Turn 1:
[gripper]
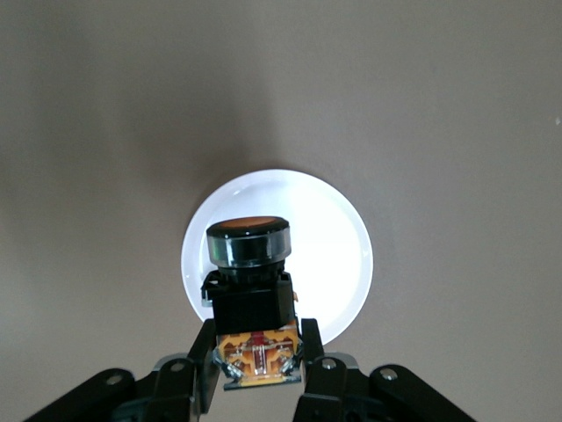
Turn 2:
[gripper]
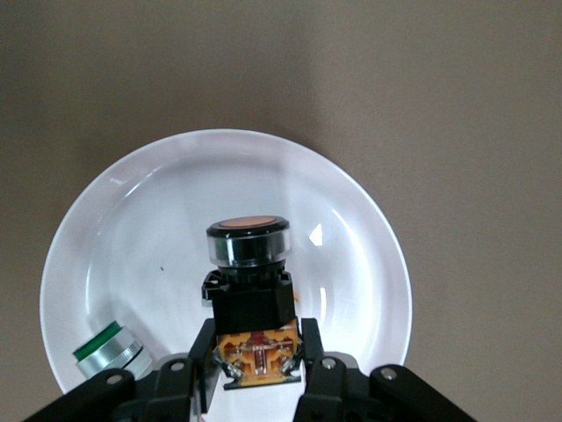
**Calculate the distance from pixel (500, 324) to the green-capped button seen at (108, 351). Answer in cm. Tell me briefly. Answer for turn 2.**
Roughly 21.0 cm.

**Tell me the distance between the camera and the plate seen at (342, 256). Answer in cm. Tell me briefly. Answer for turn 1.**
Around 33.6 cm.

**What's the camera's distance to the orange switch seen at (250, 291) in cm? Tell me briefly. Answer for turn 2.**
Approximately 13.0 cm.

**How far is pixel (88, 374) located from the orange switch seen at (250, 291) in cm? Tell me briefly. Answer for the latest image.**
Close to 9.6 cm.

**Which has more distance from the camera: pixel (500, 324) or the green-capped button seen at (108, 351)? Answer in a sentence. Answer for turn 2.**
That would be pixel (500, 324).

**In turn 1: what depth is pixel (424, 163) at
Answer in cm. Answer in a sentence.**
I'd say 33.2 cm.

